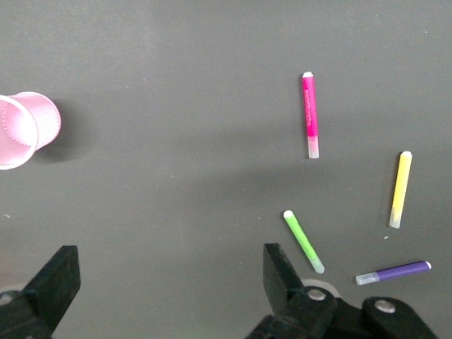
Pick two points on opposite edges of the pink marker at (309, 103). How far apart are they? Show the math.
Real span ≈ 13.5 cm
Edge pixels: (307, 72), (314, 158)
Span in pixels = sqrt((314 - 307)^2 + (158 - 72)^2) = 86 px
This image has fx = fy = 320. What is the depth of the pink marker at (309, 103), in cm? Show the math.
Distance from the camera = focal length * real span / span in pixels = 320 * 13.5 / 86 = 50.2 cm
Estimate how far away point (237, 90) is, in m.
0.476
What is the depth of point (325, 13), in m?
0.458
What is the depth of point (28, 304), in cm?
10.5
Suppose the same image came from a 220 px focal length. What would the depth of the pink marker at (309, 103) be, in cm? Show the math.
Distance from the camera = focal length * real span / span in pixels = 220 * 13.5 / 86 = 34.5 cm
